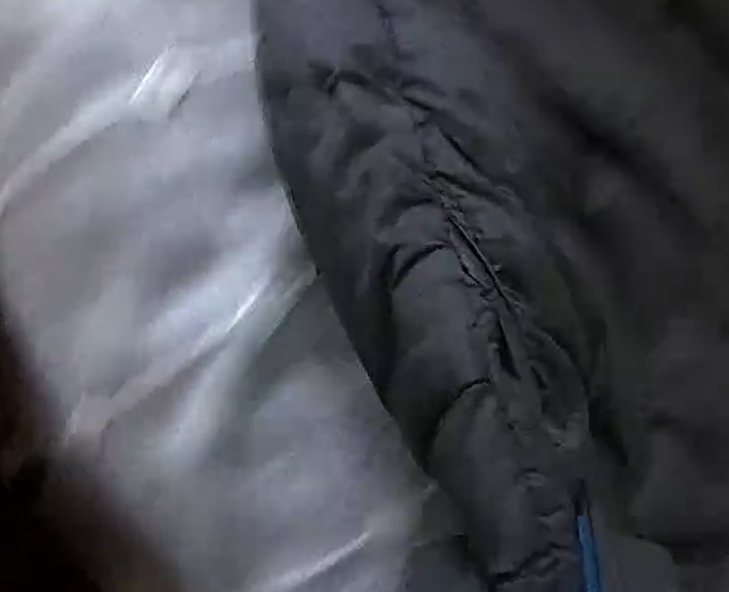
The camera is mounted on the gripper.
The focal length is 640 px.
[request] what depth is pixel (x=30, y=42) at
Answer in millimeters.
[reply] roughly 120 millimeters
[request] Depth-wise, which is further back, pixel (x=518, y=569) or pixel (x=138, y=527)?
[reply] pixel (x=138, y=527)
[request] If I'm looking through this camera, how far away is pixel (x=146, y=266) (millimeters)?
[reply] roughly 122 millimeters
[request] What is the distance between the camera and pixel (x=102, y=137) (millimeters)?
[reply] roughly 122 millimeters
[request] Find the depth of pixel (x=256, y=529). Answer in millimeters.
[reply] roughly 124 millimeters
